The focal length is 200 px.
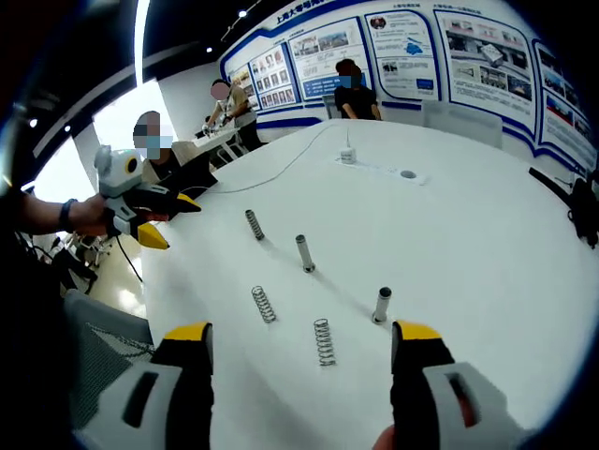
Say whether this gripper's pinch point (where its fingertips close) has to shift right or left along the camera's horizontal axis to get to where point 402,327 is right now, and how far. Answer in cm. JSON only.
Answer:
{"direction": "right", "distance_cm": 5.4}

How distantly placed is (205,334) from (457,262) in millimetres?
294

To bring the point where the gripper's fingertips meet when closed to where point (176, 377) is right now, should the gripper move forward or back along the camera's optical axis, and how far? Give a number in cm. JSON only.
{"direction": "back", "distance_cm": 7.4}

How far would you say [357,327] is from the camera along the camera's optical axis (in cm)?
19.1

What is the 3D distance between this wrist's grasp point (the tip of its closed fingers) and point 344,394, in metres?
0.10

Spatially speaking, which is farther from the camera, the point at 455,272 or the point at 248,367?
the point at 455,272

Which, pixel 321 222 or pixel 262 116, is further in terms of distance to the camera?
pixel 262 116

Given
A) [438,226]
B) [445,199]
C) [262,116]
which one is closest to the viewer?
[438,226]

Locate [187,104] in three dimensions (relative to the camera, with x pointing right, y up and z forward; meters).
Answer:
(-2.598, 2.873, 3.175)

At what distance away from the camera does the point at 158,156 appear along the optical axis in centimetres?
68.7

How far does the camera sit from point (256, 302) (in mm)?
238

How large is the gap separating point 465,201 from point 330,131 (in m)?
0.69

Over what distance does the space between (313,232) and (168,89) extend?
4.93 metres

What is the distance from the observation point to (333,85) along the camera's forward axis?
6.467 feet

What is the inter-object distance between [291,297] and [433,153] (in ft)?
1.92

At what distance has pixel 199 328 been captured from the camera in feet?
0.31

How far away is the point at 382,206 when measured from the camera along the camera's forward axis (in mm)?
335

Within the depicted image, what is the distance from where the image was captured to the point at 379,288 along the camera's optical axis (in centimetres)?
22.0

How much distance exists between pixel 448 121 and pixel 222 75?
4.99 meters

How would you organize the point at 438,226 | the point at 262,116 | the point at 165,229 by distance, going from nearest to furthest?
the point at 438,226 < the point at 165,229 < the point at 262,116

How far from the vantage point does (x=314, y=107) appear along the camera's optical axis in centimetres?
241.0

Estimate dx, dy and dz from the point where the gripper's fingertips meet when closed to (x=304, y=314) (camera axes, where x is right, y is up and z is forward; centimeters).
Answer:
(-0.2, -3.4, 9.2)

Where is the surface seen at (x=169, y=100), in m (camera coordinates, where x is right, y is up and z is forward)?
(-2.918, 2.879, 2.841)

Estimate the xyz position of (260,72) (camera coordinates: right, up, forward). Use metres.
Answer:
(-0.753, 2.823, 2.584)

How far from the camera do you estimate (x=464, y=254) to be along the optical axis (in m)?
0.21

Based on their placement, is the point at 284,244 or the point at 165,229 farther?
the point at 165,229

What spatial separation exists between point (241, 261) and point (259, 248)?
0.04 meters
